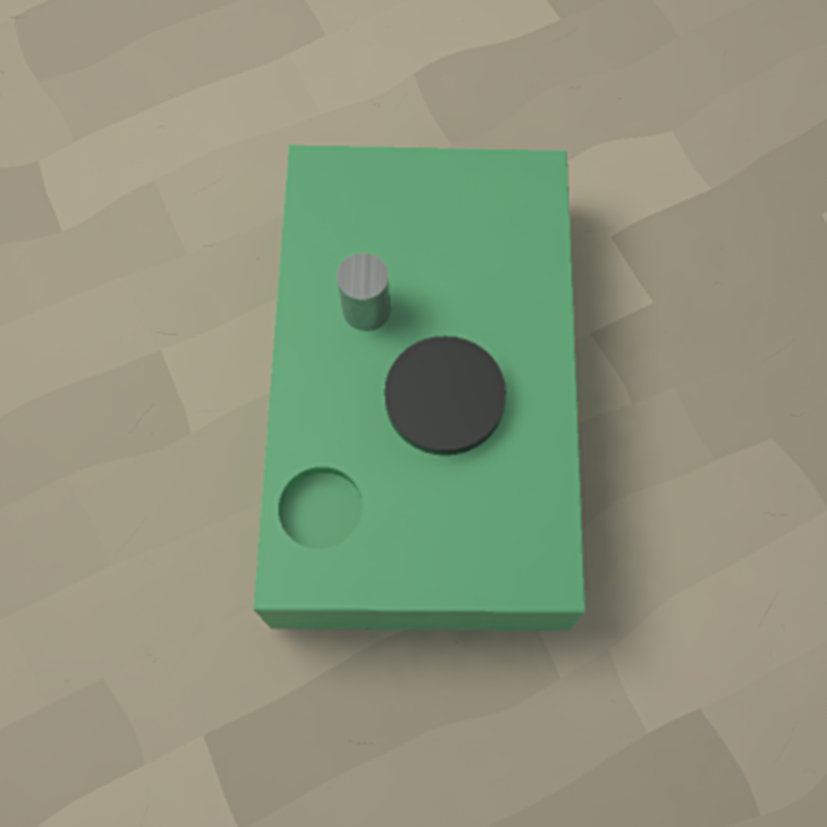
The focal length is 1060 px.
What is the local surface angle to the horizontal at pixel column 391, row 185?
roughly 0°
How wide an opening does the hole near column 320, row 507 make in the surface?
roughly 2.9cm
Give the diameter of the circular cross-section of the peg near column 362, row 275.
roughly 1.8cm
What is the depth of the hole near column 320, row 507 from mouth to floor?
roughly 0.8cm
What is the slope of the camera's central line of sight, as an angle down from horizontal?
roughly 70°
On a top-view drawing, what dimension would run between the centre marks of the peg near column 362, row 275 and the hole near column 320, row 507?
roughly 7.6cm
